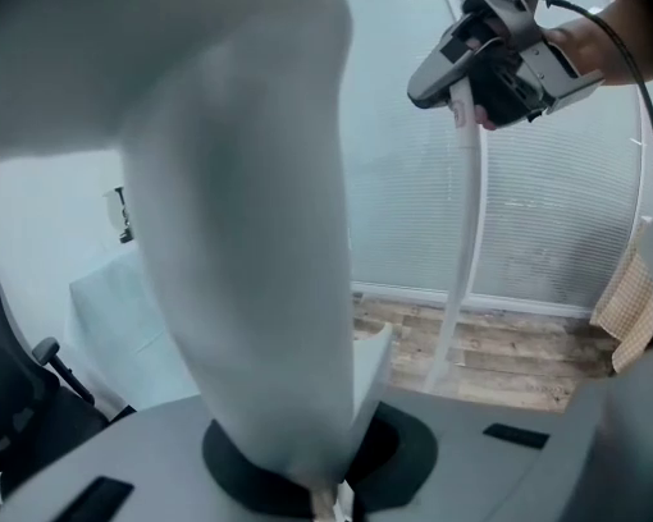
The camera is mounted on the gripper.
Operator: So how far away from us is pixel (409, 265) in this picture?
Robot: about 118.8 centimeters
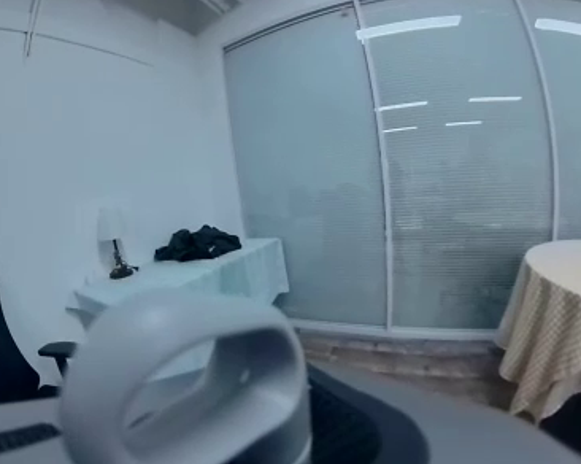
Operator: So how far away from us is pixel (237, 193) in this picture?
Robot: about 182.9 centimeters
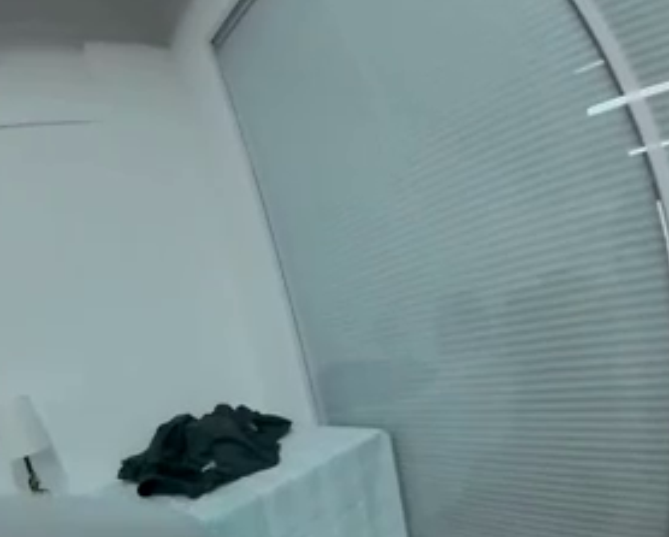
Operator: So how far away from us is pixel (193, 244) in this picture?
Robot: about 139.5 centimeters
